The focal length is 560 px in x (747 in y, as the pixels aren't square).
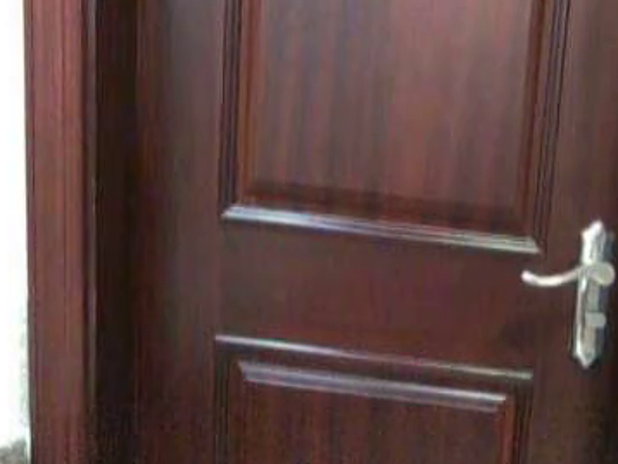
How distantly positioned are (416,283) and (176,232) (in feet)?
0.948

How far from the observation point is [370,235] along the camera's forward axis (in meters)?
0.658

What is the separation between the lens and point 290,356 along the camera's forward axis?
0.685 meters

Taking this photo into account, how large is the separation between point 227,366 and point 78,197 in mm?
213

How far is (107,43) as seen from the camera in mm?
657

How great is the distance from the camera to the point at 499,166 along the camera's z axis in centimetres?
62.5

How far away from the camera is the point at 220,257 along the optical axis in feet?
2.287

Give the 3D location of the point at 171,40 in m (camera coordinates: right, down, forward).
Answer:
(-0.153, -0.162, 0.697)

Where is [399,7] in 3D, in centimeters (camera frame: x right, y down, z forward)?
(10.4, -18.9, 64.5)

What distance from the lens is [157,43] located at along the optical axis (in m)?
0.699

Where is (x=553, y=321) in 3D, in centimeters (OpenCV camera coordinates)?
(28.2, 7.7, 61.4)

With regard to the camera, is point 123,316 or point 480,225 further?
point 123,316

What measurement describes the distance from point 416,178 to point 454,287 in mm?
104

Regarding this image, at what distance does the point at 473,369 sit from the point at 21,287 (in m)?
0.516

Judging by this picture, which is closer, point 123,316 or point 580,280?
point 580,280

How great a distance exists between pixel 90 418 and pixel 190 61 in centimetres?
32.4

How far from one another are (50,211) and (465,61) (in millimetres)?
466

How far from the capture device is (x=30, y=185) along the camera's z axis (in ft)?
2.173

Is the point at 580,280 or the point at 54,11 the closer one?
the point at 580,280

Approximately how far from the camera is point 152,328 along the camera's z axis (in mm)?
719

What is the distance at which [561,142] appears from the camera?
23.96 inches
